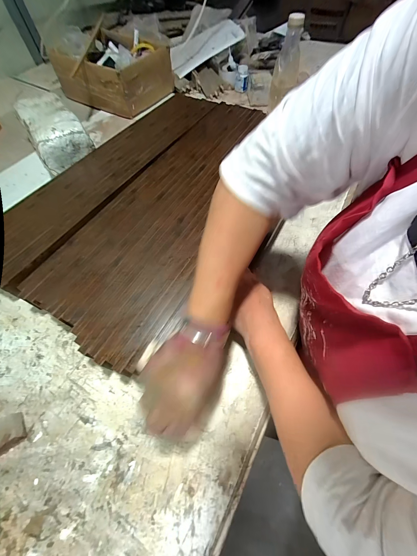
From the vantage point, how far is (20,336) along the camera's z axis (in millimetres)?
390

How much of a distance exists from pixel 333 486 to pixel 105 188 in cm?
59.9

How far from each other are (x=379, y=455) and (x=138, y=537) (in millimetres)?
286

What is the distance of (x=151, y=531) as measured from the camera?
0.265m

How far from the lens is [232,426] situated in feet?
1.037

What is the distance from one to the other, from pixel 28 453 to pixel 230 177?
44.6cm

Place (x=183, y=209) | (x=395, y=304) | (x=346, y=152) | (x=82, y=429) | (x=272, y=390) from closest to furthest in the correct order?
1. (x=395, y=304)
2. (x=346, y=152)
3. (x=272, y=390)
4. (x=82, y=429)
5. (x=183, y=209)

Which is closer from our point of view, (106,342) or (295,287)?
(106,342)

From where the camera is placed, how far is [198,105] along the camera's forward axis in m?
0.714

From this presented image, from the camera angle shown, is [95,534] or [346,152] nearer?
[346,152]

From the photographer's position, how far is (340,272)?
219mm

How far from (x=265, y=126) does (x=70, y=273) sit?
372 mm

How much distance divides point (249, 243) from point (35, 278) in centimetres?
37.5

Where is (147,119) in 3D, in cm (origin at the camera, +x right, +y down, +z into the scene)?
(-18.2, -47.0, 67.2)

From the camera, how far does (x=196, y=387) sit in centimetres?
25.1

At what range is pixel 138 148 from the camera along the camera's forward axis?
0.584 m

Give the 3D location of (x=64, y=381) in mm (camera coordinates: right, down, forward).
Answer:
(-224, 161, 352)

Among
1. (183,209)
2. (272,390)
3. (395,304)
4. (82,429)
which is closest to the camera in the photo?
(395,304)

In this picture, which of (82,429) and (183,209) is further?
(183,209)

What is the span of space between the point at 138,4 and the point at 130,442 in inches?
79.80

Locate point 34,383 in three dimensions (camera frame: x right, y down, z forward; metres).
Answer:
(-0.270, 0.164, 0.351)

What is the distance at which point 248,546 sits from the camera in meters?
0.963

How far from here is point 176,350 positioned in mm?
265
